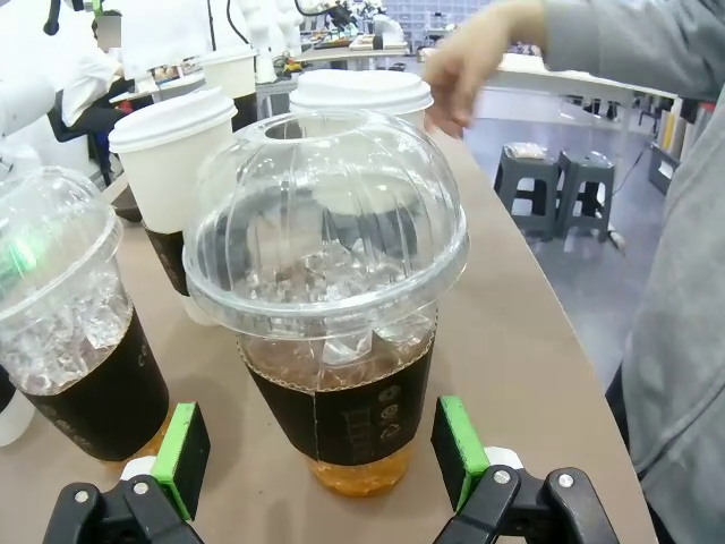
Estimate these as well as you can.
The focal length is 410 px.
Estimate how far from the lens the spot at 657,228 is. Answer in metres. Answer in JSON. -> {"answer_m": 2.079}
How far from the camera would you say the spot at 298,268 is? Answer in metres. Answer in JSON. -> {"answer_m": 0.098}
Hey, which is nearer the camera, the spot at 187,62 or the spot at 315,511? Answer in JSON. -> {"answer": "spot at 315,511"}
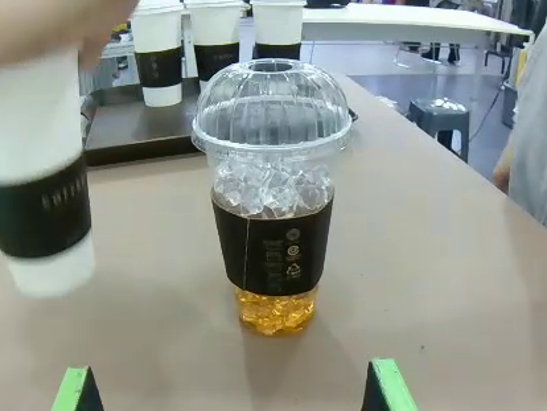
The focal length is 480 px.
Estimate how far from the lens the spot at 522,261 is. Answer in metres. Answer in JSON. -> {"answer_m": 0.388}
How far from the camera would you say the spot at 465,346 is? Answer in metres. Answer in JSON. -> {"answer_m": 0.304}
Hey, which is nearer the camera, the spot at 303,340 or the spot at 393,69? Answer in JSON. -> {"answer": "spot at 303,340"}
